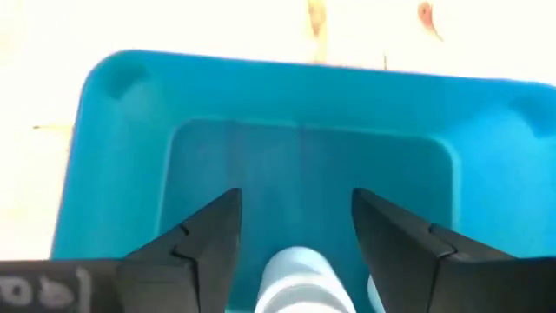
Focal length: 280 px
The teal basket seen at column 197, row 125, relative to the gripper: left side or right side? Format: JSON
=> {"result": "left"}
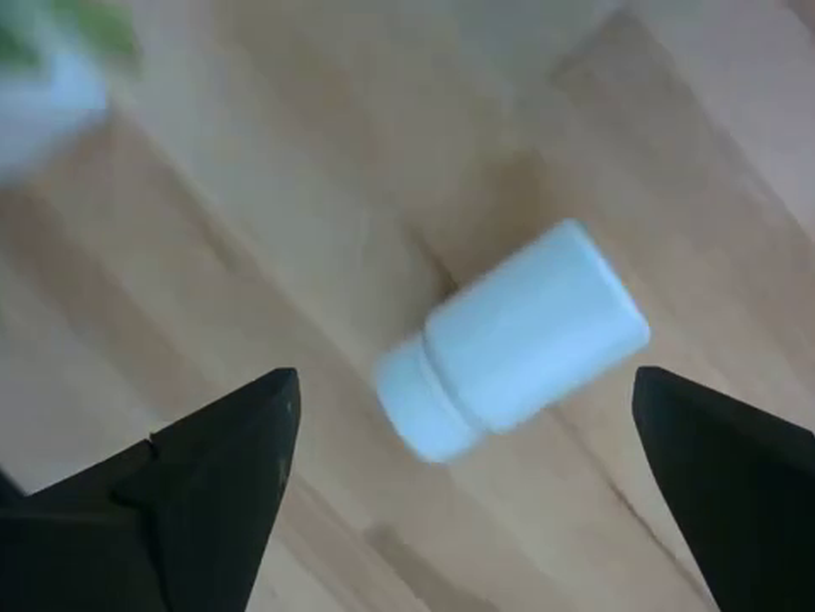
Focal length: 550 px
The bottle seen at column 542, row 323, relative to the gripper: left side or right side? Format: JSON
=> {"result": "right"}
